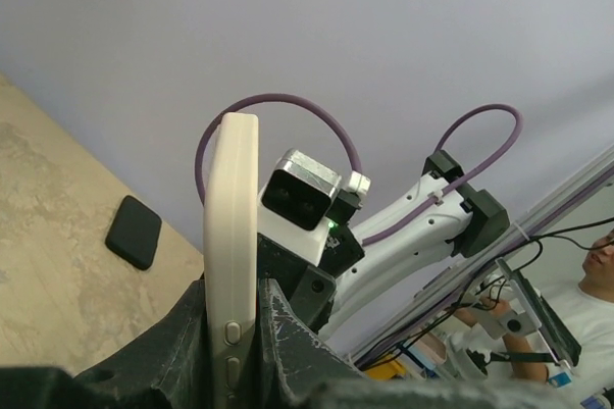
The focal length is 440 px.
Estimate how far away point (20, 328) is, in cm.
41.7
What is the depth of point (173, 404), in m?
0.073
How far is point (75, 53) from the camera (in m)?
0.738
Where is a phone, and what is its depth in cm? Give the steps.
Position in the image: (136, 225)
Edges: (112, 221), (157, 244)
Size in pixels = √((157 - 112)² + (244 - 221)²) = 51 px
Actual size ≈ 7.7 cm
Distance from the camera = focal length · actual size / size in pixels = 440 · 7.7 / 51 = 66.4 cm
